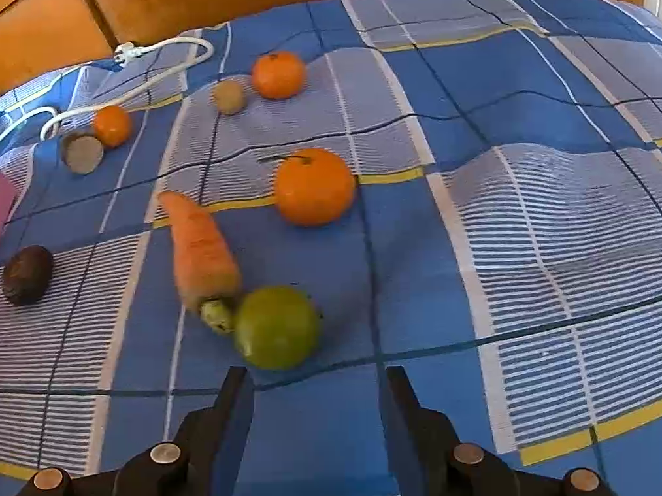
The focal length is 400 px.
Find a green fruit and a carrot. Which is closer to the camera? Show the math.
Green fruit: pixel (277, 328), depth ~ 14.4 cm
Carrot: pixel (204, 253), depth ~ 17.3 cm
Depths: 14.4 < 17.3
Answer: green fruit
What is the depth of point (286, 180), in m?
0.190
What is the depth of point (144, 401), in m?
0.161
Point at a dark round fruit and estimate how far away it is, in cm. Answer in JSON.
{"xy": [27, 274], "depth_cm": 20.6}
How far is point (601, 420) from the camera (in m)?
0.115
